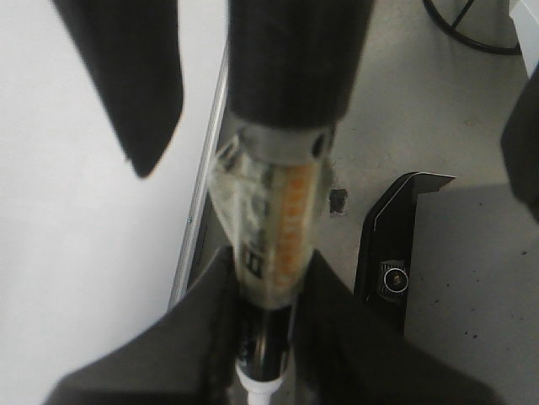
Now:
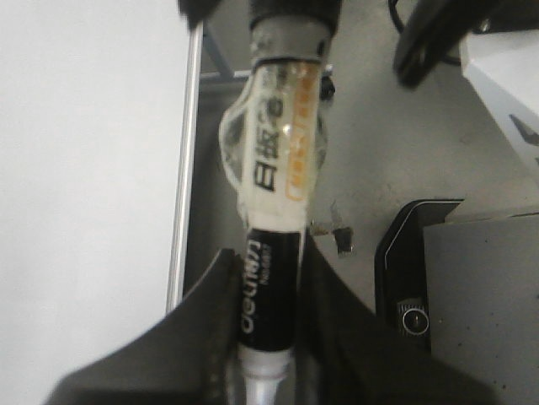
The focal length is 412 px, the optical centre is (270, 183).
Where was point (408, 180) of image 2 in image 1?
[407, 153]
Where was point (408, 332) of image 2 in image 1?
[387, 289]
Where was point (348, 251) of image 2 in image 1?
[340, 211]
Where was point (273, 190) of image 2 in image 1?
moved
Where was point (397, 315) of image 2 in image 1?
[379, 273]
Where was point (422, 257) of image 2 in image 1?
[411, 223]
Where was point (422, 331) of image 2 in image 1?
[401, 289]
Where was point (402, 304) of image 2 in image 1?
[385, 263]
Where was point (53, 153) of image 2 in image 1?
hidden
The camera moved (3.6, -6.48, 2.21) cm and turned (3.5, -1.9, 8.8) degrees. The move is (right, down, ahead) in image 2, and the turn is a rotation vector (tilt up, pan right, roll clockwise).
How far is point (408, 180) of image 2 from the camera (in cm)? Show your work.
Same point in image 1: (407, 153)
Lens distortion: small
Corrected for the turn = (407, 153) rotated by (-3.5, 1.9, -8.8) degrees = (417, 156)
Disparity in y = 156 - 180 = -24 px
Pixels from centre = 156 - 183 = -27 px
Depth = (focal length * move down - pixels from centre * move ahead) / disparity = (412 * (-6.48) - (-27) * 2.21) / (-24) = (-2669.76 - (-59.67)) / (-24) = -2610.09 / (-24) = 108.8 cm
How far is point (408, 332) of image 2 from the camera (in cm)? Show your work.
Same point in image 1: (387, 289)
Lens distortion: small
Corrected for the turn = (387, 289) rotated by (-3.5, 1.9, -8.8) degrees = (421, 297)
Disparity in y = 297 - 332 = -35 px
Pixels from centre = 297 - 183 = 114 px
Depth = (focal length * move down - pixels from centre * move ahead) / disparity = (412 * (-6.48) - 114 * 2.21) / (-35) = (-2669.76 - 251.94) / (-35) = -2921.7 / (-35) = 83.5 cm
